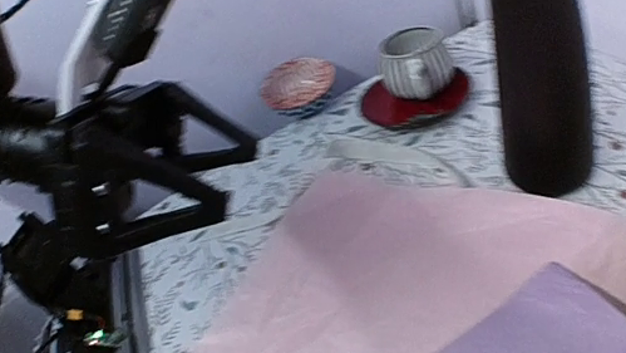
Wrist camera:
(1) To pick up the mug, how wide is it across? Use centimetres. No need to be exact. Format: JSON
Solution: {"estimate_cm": 9}
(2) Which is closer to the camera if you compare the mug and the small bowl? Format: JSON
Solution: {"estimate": "mug"}
